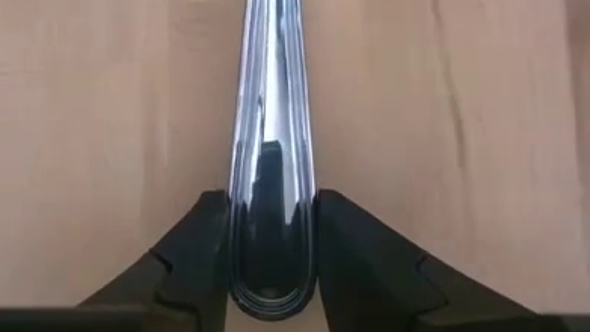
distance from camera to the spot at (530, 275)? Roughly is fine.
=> About 11cm.
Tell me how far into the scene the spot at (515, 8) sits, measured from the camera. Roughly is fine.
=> I'd estimate 11cm.
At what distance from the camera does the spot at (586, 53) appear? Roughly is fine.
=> 11cm, roughly.
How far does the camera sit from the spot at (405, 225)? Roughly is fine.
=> Somewhere near 10cm.
